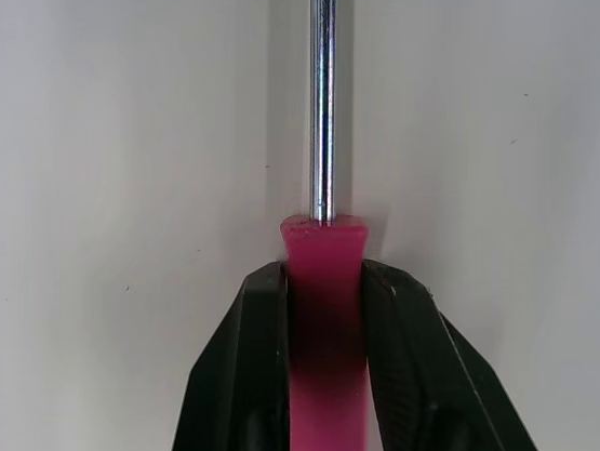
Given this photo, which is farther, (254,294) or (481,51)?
(481,51)

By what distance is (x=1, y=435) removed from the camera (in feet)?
0.375

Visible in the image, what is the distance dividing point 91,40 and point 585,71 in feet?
0.364

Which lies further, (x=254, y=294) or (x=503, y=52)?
(x=503, y=52)

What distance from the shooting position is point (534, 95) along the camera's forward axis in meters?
0.097

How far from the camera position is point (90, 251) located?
0.337 ft

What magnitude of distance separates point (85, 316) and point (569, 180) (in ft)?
0.401

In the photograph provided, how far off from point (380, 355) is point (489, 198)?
48mm

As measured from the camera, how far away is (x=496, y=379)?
6.5cm

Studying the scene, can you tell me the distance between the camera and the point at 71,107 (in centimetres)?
9.7

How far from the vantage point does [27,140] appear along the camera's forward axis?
9.8 centimetres

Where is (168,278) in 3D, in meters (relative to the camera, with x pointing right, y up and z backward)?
(-0.033, -0.013, -0.104)

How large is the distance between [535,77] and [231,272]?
8.3cm

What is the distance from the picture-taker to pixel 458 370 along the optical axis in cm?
6.3

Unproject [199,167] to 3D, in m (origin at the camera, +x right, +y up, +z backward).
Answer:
(-0.024, 0.014, -0.099)

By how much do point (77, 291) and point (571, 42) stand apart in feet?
0.425

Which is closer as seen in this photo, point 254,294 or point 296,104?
point 254,294

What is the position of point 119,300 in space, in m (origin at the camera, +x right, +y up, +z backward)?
(-0.045, -0.019, -0.105)

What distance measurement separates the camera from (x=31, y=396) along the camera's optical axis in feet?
0.366

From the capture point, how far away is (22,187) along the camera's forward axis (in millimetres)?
100

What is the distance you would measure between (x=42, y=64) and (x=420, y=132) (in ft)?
0.287
